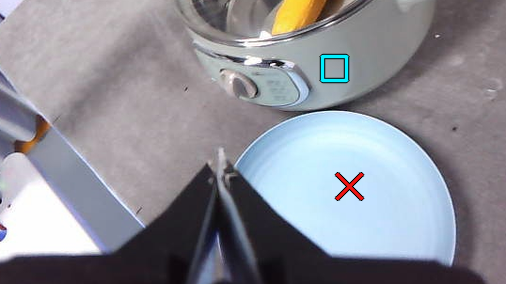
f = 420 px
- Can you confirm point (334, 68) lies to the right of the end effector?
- yes
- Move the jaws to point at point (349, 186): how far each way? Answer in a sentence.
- Aligning the claw with point (349, 186) in the gripper frame takes 12 centimetres right and 15 centimetres down.
